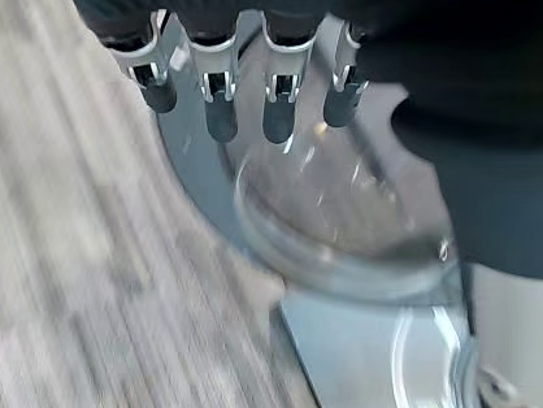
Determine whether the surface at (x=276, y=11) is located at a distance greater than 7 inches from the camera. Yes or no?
No

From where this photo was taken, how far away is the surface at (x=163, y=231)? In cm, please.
Around 69 centimeters

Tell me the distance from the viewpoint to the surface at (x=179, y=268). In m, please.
Around 0.68 meters

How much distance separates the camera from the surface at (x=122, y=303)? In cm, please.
Around 60 centimeters

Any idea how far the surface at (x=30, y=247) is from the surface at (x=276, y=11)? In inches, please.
Around 24 inches

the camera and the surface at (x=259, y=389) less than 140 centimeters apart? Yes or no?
Yes

